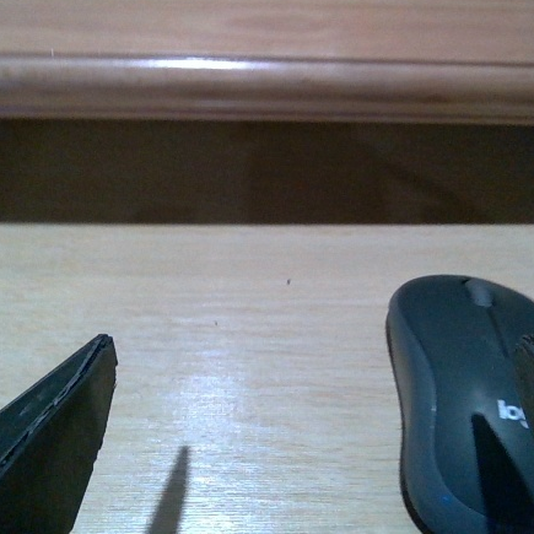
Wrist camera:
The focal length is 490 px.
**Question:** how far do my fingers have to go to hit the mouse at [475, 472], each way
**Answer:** I can touch the mouse at [475, 472] with my fingertips by moving 4.8 centimeters to the right, 5.1 centimeters down and 0.9 centimeters forward.

